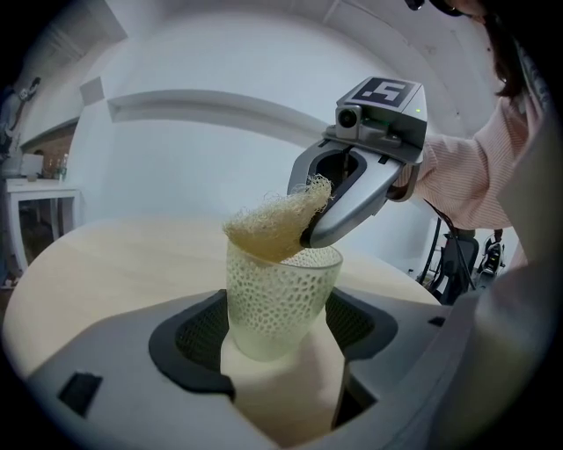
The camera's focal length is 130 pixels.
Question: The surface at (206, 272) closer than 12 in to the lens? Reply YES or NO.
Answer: YES

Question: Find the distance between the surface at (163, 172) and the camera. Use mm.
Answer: Depth: 688 mm.

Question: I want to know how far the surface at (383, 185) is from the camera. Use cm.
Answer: That's 7.3 cm.

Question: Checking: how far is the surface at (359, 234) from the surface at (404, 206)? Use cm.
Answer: My estimate is 79.9 cm.

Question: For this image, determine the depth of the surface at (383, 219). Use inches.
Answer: 45.5 in or so.

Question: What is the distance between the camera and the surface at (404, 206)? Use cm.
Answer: Around 122.2 cm.

